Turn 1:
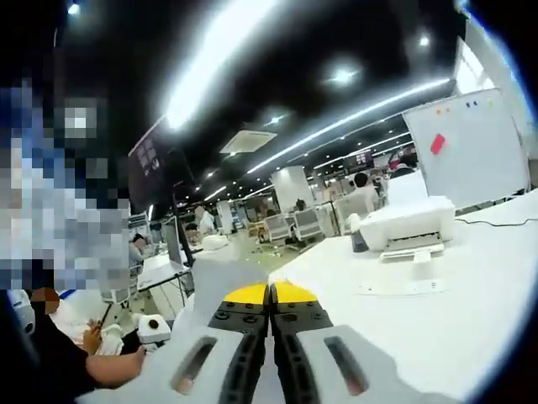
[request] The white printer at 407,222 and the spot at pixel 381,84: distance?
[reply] 353.8 cm
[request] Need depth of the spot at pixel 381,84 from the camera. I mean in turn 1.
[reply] 238.2 cm
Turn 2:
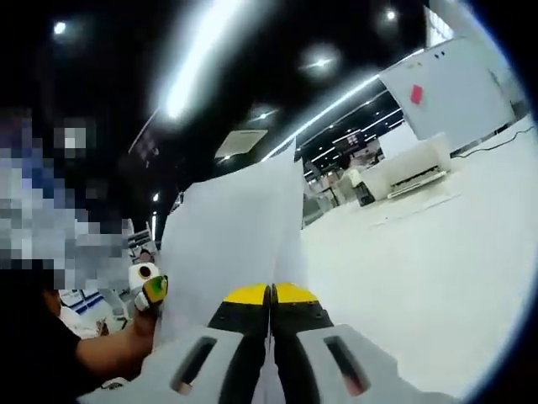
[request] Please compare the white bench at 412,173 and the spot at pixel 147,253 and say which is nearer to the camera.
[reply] the white bench at 412,173
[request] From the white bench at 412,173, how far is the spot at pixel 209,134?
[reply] 331.5 cm
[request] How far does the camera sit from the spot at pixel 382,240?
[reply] 31.5 cm
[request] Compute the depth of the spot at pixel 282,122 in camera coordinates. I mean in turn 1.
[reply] 341.3 cm
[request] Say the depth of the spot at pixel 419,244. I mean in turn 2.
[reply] 20.9 cm
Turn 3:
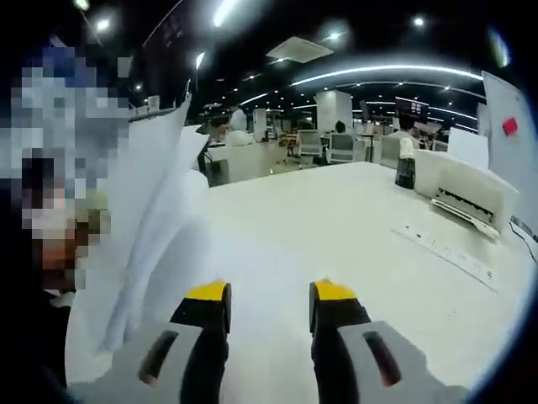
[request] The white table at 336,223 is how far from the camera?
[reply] 32.1 cm
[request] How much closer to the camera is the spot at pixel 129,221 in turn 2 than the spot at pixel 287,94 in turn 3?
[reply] 115.6 cm
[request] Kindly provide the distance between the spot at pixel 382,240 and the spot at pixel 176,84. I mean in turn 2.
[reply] 245.2 cm
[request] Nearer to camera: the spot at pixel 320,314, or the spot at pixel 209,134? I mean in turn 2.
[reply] the spot at pixel 320,314
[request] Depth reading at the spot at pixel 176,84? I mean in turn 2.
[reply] 158.9 cm
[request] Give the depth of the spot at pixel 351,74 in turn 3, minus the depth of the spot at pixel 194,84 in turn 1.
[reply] 188.4 cm
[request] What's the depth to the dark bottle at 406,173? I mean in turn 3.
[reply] 47.9 cm
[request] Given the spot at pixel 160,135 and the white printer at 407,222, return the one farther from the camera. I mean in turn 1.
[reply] the spot at pixel 160,135
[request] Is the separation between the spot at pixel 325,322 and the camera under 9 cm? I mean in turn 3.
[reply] yep
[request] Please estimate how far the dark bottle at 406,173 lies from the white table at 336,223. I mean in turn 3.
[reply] 41.6 cm
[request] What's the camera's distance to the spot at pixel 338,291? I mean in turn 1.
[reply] 47.3 cm
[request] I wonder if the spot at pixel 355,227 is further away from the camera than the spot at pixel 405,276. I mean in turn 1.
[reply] yep
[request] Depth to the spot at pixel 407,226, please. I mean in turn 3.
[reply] 28.4 cm
